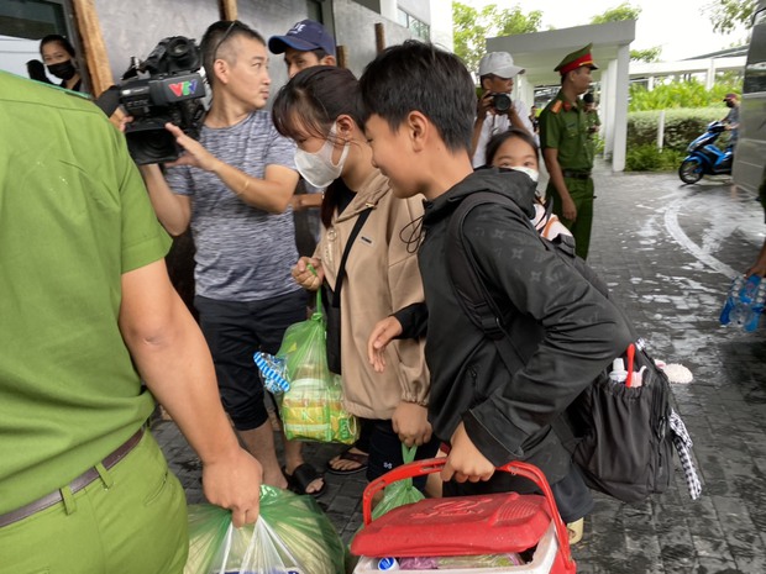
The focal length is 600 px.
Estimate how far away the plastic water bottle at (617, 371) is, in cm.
158.3
